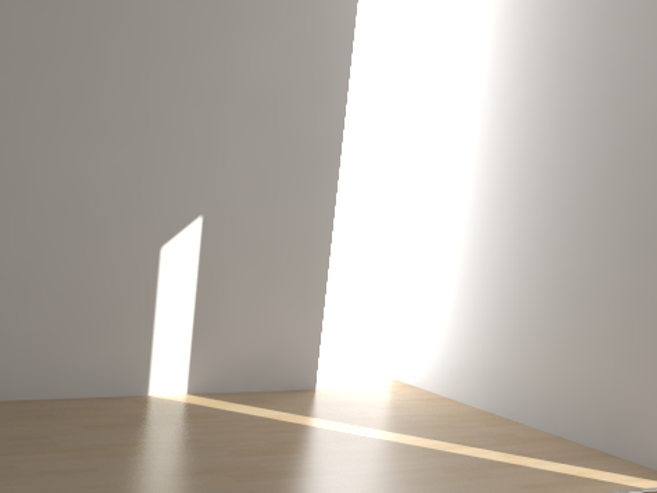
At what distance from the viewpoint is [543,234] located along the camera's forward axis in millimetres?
6495

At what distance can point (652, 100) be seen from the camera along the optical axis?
5.99 m

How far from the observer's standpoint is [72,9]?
5717mm

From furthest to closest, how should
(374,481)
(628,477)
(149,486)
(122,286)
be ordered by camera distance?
1. (122,286)
2. (628,477)
3. (374,481)
4. (149,486)

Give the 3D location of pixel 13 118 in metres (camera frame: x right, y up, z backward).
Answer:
(-1.45, 0.59, -5.61)

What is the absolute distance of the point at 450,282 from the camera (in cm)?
704

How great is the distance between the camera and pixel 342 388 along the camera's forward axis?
696 centimetres

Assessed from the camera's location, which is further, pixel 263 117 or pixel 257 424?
pixel 263 117

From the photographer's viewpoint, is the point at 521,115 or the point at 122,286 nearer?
the point at 122,286

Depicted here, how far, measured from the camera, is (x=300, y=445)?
18.2 feet

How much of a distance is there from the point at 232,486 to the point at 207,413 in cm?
123

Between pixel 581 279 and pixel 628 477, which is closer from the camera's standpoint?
pixel 628 477

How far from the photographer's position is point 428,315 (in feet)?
23.5

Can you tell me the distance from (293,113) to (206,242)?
0.83 m

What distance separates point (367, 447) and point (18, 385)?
5.55 ft

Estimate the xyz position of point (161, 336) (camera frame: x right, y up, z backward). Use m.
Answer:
(-0.85, -0.46, -6.22)

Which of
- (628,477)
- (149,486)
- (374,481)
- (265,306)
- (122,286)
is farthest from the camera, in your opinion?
(265,306)

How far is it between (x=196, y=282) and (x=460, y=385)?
5.43ft

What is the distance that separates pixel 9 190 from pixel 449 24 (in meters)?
2.79

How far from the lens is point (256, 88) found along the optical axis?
636cm

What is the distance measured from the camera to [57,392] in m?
5.91

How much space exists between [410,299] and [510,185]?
3.27 ft

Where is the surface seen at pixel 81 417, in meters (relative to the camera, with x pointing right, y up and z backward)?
(-1.14, -0.79, -5.60)
